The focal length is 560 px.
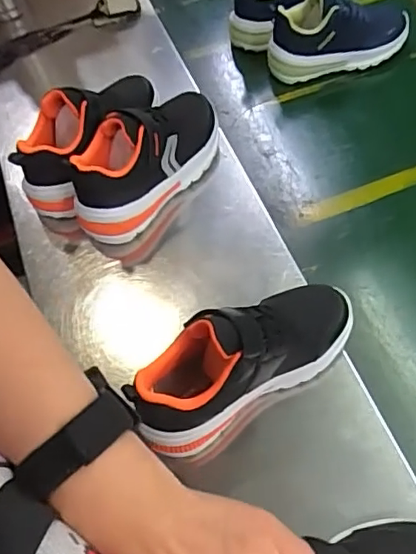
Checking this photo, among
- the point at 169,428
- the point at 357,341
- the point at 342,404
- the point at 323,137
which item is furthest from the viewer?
the point at 323,137

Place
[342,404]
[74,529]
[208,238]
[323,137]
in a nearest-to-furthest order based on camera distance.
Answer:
1. [74,529]
2. [342,404]
3. [208,238]
4. [323,137]

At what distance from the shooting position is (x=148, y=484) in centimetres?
29.0

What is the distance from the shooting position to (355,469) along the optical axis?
0.450 meters

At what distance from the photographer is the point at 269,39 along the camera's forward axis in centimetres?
81.2

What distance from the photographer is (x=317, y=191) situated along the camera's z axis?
26.04 inches

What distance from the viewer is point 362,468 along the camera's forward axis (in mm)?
448

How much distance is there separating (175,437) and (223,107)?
0.489 metres

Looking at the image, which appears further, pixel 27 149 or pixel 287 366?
pixel 27 149

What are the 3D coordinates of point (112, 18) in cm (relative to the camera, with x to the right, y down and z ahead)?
(-13.5, -37.3, 84.2)

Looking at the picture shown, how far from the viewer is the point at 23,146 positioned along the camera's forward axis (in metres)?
0.587

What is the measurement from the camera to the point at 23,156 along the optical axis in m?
0.578

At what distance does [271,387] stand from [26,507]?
0.251 meters

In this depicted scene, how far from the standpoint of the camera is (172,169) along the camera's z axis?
24.19 inches

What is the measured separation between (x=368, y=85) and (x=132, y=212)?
16.07 inches

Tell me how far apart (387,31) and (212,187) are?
0.350m

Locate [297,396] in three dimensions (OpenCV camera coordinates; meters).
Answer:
(0.082, 0.110, 0.500)

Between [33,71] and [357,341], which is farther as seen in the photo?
[33,71]

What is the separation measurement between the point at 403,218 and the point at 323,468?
311 millimetres

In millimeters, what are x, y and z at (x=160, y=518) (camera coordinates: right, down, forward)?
(-24, 125, 287)

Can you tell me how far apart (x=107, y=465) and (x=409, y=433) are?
311 millimetres

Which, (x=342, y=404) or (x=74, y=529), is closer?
(x=74, y=529)

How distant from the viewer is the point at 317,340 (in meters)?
0.473
